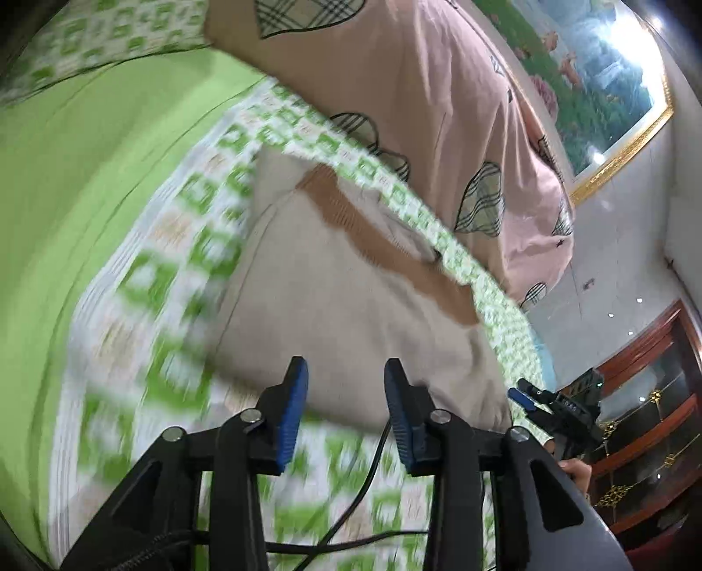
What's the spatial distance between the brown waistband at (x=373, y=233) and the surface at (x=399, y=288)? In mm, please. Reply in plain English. The 3D distance between the brown waistband at (x=373, y=233) and the surface at (x=399, y=288) comes to 82 mm.
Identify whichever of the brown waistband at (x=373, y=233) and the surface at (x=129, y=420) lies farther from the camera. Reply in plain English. Of the brown waistband at (x=373, y=233) and the surface at (x=129, y=420), the one sitting further away is the brown waistband at (x=373, y=233).
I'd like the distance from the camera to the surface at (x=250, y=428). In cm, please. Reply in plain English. The surface at (x=250, y=428) lies at roughly 7.2 cm from the camera.
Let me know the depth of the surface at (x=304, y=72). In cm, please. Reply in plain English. The camera sees the surface at (x=304, y=72) at a depth of 33.9 cm.
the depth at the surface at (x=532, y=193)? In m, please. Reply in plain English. Seen from the camera, the surface at (x=532, y=193) lies at a depth of 0.579 m.
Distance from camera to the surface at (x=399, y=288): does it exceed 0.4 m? No
